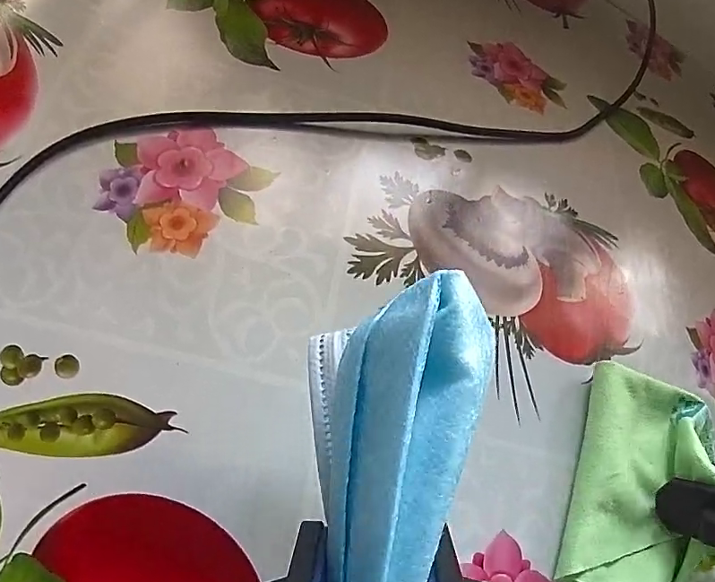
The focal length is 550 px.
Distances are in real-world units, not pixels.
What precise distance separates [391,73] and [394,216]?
0.08 metres

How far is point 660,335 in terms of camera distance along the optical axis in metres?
0.21

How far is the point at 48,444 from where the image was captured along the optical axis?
13.1cm

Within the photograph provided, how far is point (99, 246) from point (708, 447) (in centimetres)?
22.3

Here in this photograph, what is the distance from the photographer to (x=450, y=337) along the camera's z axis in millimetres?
95

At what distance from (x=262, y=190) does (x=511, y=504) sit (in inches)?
5.22

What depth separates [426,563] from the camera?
0.276ft

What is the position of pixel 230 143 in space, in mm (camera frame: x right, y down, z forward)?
(-45, -54, 192)

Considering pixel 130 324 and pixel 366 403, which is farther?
pixel 130 324

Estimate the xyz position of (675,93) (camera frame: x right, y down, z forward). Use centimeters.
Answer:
(22.1, -15.2, 33.0)

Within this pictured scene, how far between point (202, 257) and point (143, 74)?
87 mm

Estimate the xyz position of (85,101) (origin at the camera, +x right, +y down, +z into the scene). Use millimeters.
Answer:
(-99, -74, 179)

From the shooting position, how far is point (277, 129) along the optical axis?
0.657ft

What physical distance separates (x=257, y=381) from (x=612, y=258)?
0.529ft

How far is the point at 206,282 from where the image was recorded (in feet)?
0.54

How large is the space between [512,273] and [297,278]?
81mm

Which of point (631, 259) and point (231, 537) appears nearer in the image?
point (231, 537)

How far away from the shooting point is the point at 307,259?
17.9 cm

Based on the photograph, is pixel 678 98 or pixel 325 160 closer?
pixel 325 160

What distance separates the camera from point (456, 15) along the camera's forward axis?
0.28m

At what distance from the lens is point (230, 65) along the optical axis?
21.0 cm

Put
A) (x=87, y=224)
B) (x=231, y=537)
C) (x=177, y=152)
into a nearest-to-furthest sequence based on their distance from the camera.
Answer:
(x=231, y=537), (x=87, y=224), (x=177, y=152)

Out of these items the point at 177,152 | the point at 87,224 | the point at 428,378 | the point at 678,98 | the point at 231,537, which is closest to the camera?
the point at 428,378
